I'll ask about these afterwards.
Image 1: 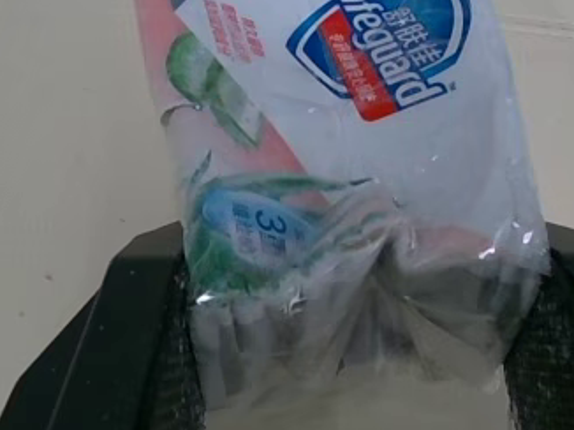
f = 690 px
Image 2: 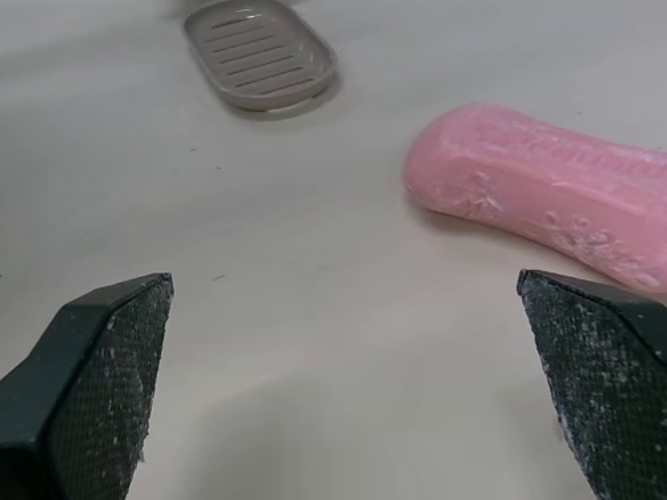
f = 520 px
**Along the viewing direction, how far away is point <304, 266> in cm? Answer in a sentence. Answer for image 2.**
Its depth is about 16.3 centimeters.

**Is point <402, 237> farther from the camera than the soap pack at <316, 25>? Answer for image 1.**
no

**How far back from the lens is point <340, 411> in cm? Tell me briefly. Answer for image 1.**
9.4 centimeters from the camera.

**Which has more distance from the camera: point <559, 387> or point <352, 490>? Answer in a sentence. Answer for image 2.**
I think point <352, 490>.

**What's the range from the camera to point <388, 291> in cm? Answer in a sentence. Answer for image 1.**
I'd say 8.1 centimeters.

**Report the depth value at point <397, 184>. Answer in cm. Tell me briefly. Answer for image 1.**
Roughly 8.4 centimeters.

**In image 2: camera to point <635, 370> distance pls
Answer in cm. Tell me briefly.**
Looks like 7.1 centimeters.

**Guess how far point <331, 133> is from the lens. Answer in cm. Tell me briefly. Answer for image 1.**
Depth: 9.0 centimeters.

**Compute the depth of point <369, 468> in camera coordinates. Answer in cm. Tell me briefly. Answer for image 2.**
Estimated at 11.9 centimeters.

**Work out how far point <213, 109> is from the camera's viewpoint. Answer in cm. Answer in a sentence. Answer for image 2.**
That's 22.5 centimeters.

